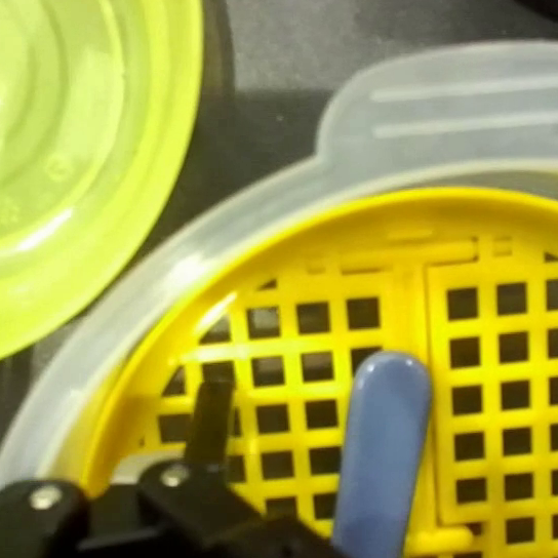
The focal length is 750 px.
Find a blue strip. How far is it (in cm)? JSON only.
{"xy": [385, 463], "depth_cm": 16.1}
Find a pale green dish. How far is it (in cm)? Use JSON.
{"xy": [160, 165], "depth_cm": 13.6}
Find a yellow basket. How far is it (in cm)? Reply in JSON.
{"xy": [448, 206], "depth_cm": 15.2}
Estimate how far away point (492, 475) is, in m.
0.17
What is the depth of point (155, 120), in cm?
15.1
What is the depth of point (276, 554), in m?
0.09
